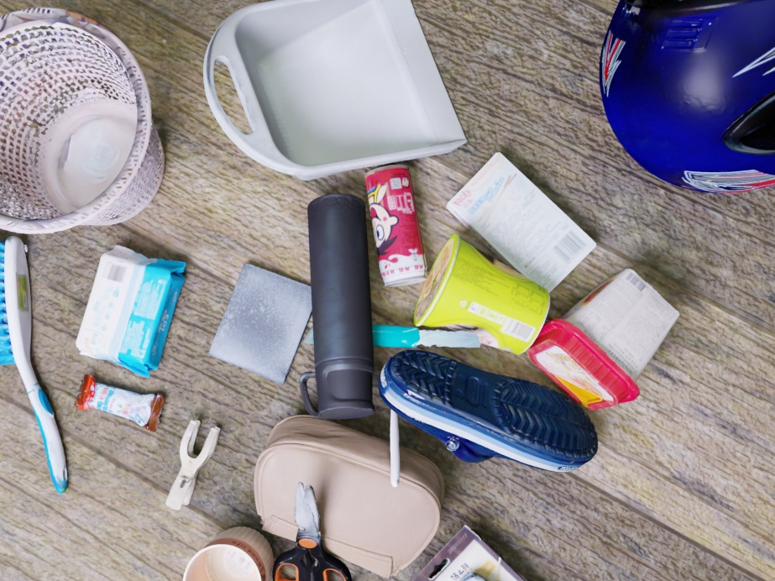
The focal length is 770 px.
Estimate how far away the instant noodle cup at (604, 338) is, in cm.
83.7
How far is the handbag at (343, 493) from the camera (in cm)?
84.5
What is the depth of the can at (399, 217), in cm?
88.5
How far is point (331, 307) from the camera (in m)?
0.816
